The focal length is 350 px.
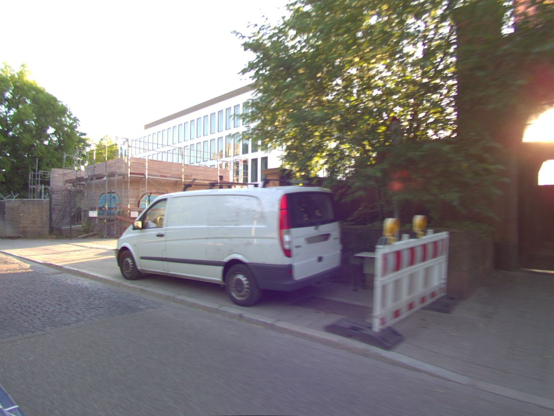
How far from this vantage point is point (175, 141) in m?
59.1

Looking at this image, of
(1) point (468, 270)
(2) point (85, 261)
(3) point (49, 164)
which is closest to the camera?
(1) point (468, 270)

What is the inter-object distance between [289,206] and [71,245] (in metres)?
14.8

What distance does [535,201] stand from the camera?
8.07 m

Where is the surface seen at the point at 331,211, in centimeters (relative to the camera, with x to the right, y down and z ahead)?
(96, 6, 615)

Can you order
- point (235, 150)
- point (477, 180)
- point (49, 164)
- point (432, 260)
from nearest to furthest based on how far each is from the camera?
point (432, 260)
point (477, 180)
point (49, 164)
point (235, 150)

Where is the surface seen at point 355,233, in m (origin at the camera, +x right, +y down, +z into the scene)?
(1.52, 0.48, 6.89)

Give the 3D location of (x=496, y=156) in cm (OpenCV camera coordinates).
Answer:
(380, -87, 625)

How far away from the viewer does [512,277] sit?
7347 millimetres

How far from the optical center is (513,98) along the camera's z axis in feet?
16.1

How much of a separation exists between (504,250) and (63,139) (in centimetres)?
4299

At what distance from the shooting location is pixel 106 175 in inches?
779

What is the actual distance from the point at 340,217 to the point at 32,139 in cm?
4160

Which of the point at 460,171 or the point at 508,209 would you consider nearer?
the point at 460,171

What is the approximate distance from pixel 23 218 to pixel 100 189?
484 cm

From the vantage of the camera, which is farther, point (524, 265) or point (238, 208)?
point (524, 265)

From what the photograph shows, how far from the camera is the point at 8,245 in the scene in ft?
53.6

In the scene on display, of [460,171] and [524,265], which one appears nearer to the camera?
[460,171]

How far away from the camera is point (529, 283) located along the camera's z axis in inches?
268

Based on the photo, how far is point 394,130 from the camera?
5839 millimetres

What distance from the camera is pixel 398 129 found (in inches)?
228

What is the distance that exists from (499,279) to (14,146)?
49.0 meters

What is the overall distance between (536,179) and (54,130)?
146 ft
